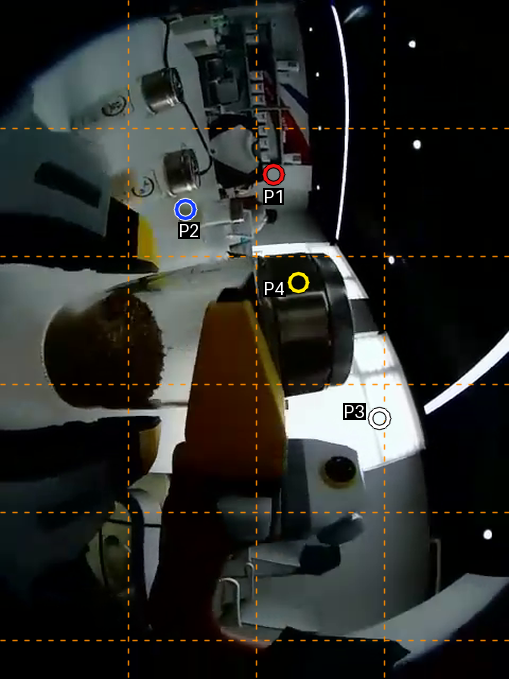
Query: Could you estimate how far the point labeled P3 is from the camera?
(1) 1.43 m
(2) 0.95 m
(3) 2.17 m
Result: (3) 2.17 m
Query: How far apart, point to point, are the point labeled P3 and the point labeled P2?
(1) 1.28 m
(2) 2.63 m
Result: (2) 2.63 m
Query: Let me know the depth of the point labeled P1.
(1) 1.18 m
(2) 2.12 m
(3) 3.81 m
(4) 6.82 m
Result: (3) 3.81 m
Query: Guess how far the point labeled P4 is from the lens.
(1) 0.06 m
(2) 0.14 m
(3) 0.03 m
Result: (1) 0.06 m
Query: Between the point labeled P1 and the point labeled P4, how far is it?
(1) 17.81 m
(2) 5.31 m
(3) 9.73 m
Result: (2) 5.31 m
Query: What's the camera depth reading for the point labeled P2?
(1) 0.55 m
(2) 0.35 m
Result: (2) 0.35 m
